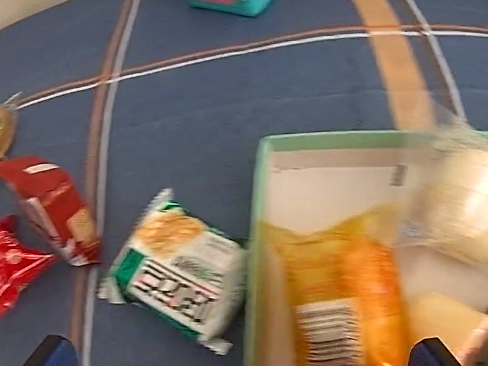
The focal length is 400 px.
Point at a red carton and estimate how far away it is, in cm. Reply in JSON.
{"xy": [60, 216], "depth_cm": 19.9}
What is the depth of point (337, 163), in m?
0.22
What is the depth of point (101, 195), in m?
0.25
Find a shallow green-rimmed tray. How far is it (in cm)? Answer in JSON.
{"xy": [255, 258], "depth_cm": 18.3}
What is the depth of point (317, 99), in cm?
24.2
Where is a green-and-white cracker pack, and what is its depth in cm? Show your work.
Position in the image: (180, 277)
Edge pixels: (164, 318), (210, 226)
Apparent size = sqrt((210 - 164)^2 + (318 - 226)^2) = 103 px
True size ≈ 5.1 cm
Distance = focal length * true size / apparent size = 400 * 5.1 / 103 = 19.8 cm
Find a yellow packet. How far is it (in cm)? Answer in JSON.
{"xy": [336, 297], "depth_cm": 14.8}
